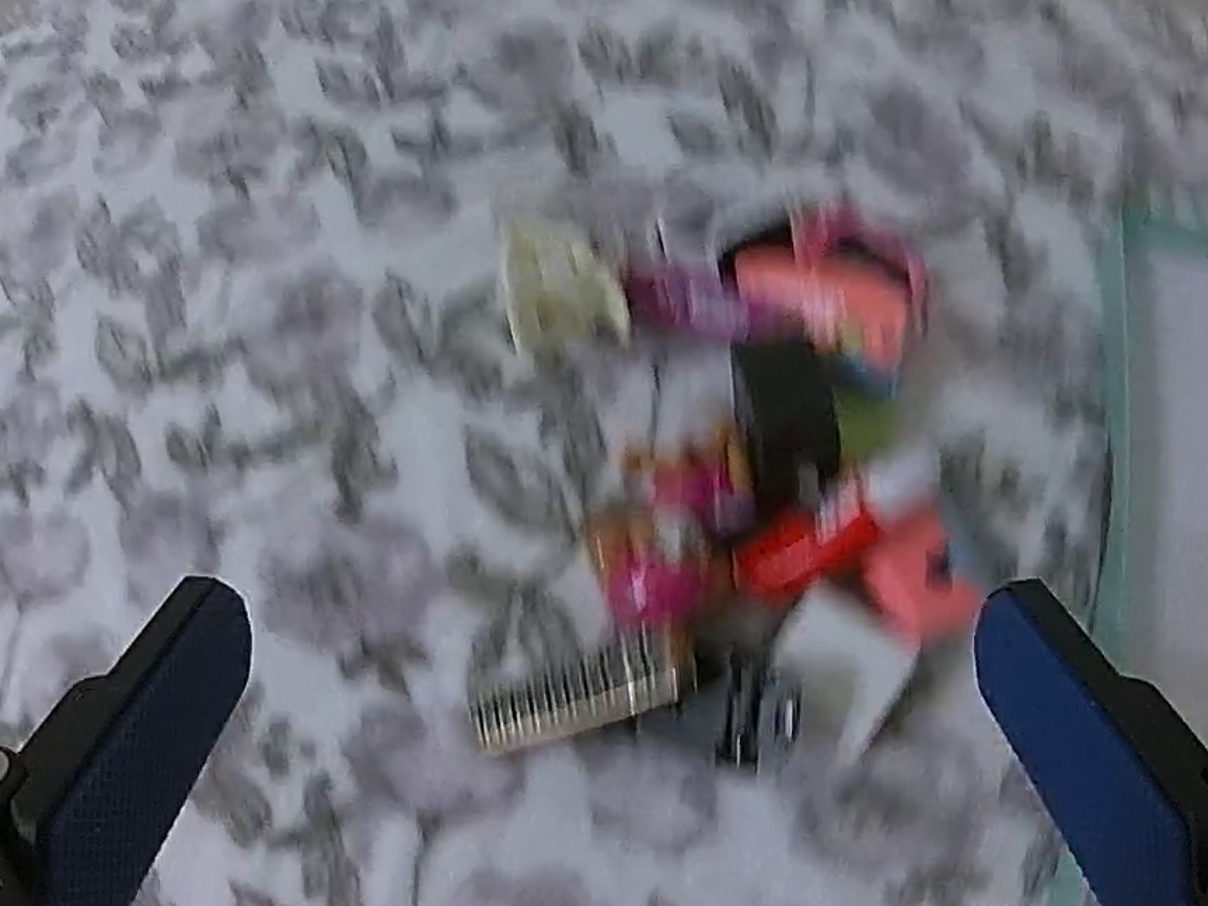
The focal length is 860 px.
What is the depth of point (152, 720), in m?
0.079
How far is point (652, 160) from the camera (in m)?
0.410
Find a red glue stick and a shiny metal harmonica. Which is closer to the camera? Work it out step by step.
Red glue stick: pixel (809, 543), depth ≈ 27.5 cm
Shiny metal harmonica: pixel (638, 671), depth ≈ 24.7 cm
Depths: 24.7 < 27.5
Closer to the camera: shiny metal harmonica
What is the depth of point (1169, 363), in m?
0.322
